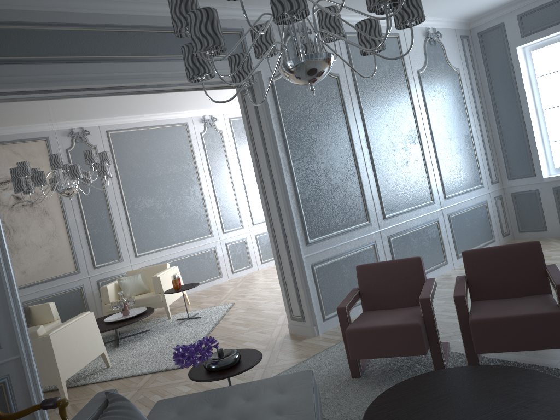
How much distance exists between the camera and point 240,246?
7.93 metres

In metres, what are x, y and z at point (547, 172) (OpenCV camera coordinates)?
(3.16, -0.34, 5.73)

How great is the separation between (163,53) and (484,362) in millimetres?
2920

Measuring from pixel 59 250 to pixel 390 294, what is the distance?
473 centimetres

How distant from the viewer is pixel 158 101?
6.48 meters

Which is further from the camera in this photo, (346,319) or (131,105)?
(131,105)

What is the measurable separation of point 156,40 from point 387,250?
9.10 ft

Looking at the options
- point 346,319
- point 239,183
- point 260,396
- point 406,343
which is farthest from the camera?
point 239,183

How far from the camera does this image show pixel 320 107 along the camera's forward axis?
14.2 ft

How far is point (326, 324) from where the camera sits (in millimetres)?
4098

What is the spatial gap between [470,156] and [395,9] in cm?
418

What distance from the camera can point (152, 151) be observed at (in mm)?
7212

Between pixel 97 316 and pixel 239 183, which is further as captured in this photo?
pixel 239 183

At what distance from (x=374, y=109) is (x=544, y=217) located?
2.64 meters

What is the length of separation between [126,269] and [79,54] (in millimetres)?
4219

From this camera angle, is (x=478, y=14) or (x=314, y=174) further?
(x=478, y=14)

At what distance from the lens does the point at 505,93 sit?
5800mm

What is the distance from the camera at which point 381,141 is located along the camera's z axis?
4775 mm

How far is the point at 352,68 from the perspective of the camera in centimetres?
214

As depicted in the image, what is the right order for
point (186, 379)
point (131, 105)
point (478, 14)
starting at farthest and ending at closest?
point (131, 105)
point (478, 14)
point (186, 379)

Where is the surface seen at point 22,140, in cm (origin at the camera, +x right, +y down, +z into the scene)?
(-327, -78, 617)

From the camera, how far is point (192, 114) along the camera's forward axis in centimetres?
766

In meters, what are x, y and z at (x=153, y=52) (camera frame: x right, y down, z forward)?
(-0.89, -1.06, 3.43)
